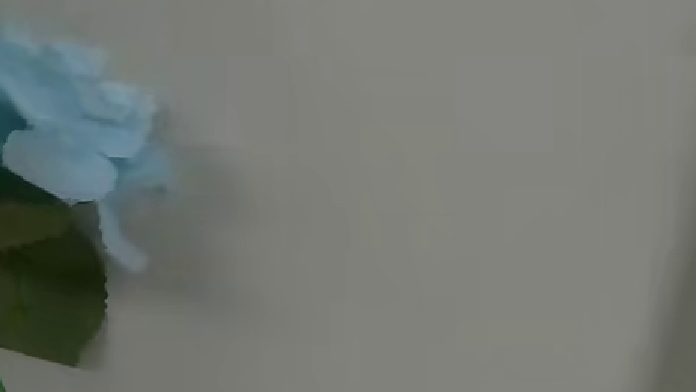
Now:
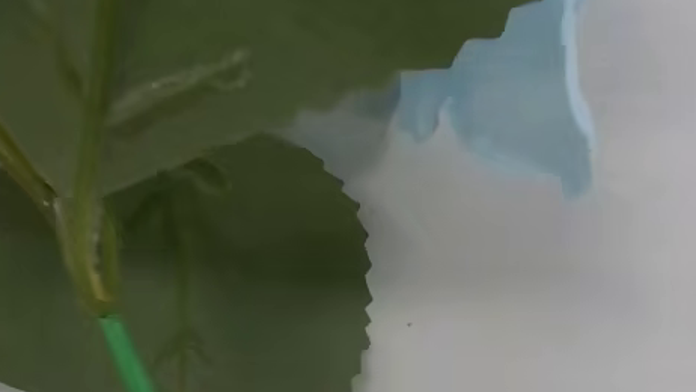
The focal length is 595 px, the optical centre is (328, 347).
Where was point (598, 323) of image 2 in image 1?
[217, 316]
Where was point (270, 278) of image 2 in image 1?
[58, 280]
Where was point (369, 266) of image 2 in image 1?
[106, 279]
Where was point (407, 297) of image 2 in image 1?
[124, 295]
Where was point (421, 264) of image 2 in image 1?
[131, 280]
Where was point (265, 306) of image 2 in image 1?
[56, 293]
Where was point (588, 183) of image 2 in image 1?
[209, 249]
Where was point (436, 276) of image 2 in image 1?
[138, 287]
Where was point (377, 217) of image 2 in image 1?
[109, 256]
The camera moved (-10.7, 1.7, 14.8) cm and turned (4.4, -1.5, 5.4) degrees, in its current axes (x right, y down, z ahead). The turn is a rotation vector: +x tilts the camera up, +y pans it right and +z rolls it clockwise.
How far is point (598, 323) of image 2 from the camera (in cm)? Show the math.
Match in image 1: (217, 316)
Lens distortion: small
Without the rotation = (217, 316) rotated by (-4.4, 1.5, -5.4) degrees = (233, 371)
Shift in x = 233 - 598 = -365 px
Pixels from centre = 233 - 328 = -95 px
Depth = (focal length * move right - pixels from centre * move ahead) / shift = (595 * (-10.7) - (-95) * 14.8) / (-365) = (-6366.5 - (-1406)) / (-365) = -4960.5 / (-365) = 13.6 cm
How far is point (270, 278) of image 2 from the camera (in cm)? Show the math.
Match in image 1: (58, 280)
Lens distortion: small
Without the rotation = (58, 280) rotated by (-4.4, 1.5, -5.4) degrees = (75, 351)
Shift in x = 75 - 270 = -195 px
Pixels from centre = 75 - 328 = -253 px
Depth = (focal length * move right - pixels from centre * move ahead) / shift = (595 * (-10.7) - (-253) * 14.8) / (-195) = (-6366.5 - (-3744.4)) / (-195) = -2622.1 / (-195) = 13.4 cm
